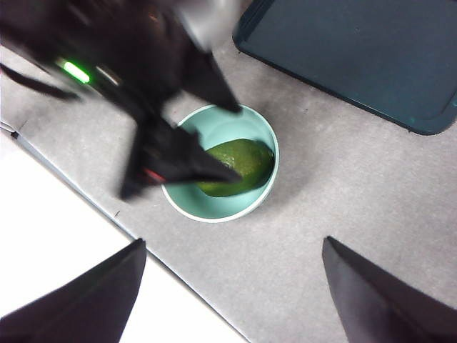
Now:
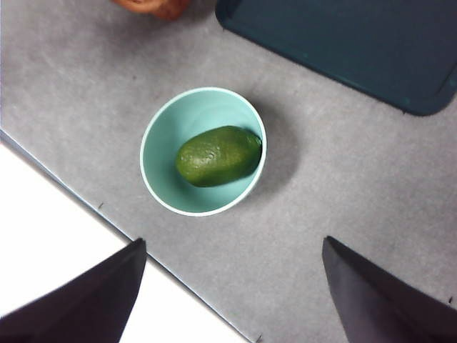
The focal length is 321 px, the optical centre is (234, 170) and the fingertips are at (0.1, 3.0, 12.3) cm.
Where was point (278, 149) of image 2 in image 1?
[289, 163]
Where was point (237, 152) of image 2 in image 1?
[250, 163]
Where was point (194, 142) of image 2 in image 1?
[210, 153]
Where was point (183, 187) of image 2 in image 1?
[198, 196]
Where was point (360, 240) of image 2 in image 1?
[368, 252]
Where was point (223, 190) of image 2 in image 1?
[235, 200]
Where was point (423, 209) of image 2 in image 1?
[428, 223]
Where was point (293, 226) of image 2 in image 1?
[303, 237]
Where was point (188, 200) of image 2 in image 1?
[202, 208]
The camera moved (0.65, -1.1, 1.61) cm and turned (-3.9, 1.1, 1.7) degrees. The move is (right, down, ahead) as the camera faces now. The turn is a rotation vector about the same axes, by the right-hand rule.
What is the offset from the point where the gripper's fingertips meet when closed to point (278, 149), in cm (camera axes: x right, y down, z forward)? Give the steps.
Match in image 1: (289, 163)
Lens distortion: small
With the camera's turn undone = (289, 163) rotated by (3.9, -1.1, -1.7) degrees = (282, 140)
Parallax in y = 140 − 149 = -9 px, too small to triangulate
Depth by eye ≈ 32.5 cm
Right of the camera = (x − centre x) × depth / focal length = (278 − 234) × 32.5 / 321 = 4.5 cm
Down from the camera = (y − centre y) × depth / focal length = (149 − 170) × 32.5 / 321 = -2.1 cm
From the fingertips = (right, down, depth) − fingertips = (4.5, -2.1, 32.5) − (0.1, 3.0, 12.3) = (4.4, -5.1, 20.2) cm
Would closing now pinch that exact spot? no
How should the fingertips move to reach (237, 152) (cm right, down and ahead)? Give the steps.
Match in image 1: (250, 163)
Lens distortion: small
With the camera's turn undone = (250, 163) rotated by (3.9, -1.1, -1.7) degrees = (243, 141)
Parallax in y = 141 − 152 = -11 px
Pixels from centre = 141 − 170 = -29 px
Depth = (focal length × move down − pixels from centre × move ahead) / parallax = (321 × (-1.1) − (-29) × 1.61) / (-11) = (-353.1 − (-46.69)) / (-11) = -306.41 / (-11) = 27.9 cm
Right of the camera = (x − centre x) × depth / focal length = (237 − 234) × 27.9 / 321 = 0.3 cm
Down from the camera = (y − centre y) × depth / focal length = (152 − 170) × 27.9 / 321 = -1.6 cm
From the fingertips = (right, down, depth) − fingertips = (0.3, -1.6, 27.9) − (0.1, 3.0, 12.3) = (0.2, -4.6, 15.6) cm
Would closing now pinch that exact spot? no
